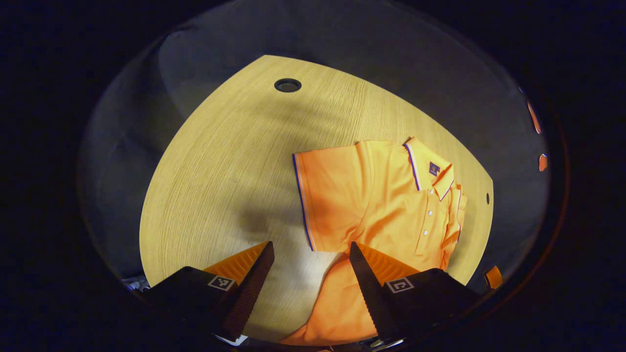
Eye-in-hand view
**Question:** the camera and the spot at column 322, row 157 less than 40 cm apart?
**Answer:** yep

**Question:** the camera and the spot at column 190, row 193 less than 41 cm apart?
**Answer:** yep

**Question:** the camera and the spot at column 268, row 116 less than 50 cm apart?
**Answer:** yep

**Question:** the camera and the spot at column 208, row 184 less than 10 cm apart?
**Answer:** nope

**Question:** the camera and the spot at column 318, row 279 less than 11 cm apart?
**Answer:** nope

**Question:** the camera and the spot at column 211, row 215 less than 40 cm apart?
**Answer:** yep

